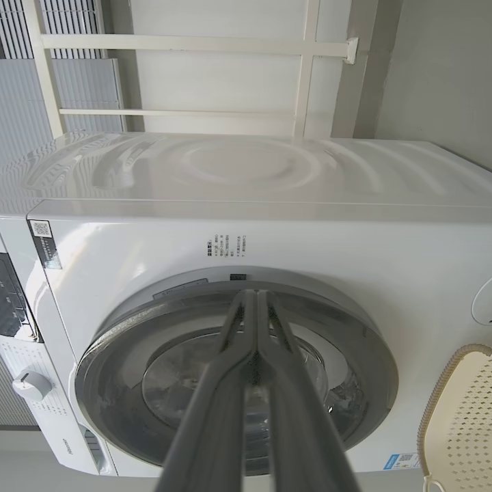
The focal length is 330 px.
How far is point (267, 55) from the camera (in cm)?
98.0
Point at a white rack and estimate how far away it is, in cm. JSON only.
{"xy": [303, 46], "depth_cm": 94.4}
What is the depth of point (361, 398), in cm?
44.9
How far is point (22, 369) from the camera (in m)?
0.494
